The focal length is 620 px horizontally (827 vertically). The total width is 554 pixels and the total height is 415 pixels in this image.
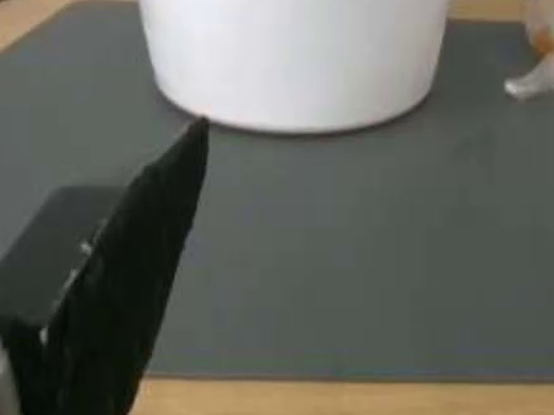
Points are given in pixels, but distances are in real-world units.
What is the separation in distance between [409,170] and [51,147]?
0.186 meters

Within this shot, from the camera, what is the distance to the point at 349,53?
325 millimetres

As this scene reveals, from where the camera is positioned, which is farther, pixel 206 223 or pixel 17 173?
pixel 17 173

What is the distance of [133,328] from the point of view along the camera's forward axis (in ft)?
0.342

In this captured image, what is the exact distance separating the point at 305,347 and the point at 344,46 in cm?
14.1

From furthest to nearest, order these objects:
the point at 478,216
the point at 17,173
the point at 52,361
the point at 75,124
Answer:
1. the point at 75,124
2. the point at 17,173
3. the point at 478,216
4. the point at 52,361

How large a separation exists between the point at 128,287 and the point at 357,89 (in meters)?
0.250

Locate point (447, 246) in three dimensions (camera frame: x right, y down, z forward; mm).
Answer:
(76, 13, 267)

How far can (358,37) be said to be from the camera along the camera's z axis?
1.054 ft

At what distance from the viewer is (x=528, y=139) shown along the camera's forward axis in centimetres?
34.1

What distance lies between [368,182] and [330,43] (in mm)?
59

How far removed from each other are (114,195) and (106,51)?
37.7cm

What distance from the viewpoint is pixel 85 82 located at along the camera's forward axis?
0.412m

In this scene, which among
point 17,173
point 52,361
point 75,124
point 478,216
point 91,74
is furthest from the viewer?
point 91,74

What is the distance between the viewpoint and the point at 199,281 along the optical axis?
0.256 metres

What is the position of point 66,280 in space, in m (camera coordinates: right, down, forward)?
(-0.027, 0.007, 0.089)

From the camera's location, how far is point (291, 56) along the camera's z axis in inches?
12.71

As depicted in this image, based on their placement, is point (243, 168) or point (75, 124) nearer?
point (243, 168)

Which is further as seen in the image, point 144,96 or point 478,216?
point 144,96

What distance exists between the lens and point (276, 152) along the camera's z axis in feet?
1.096

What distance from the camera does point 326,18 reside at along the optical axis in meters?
0.313

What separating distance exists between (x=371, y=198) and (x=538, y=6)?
22.7 centimetres

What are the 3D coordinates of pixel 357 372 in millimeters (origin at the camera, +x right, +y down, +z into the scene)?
(29, 43, 217)
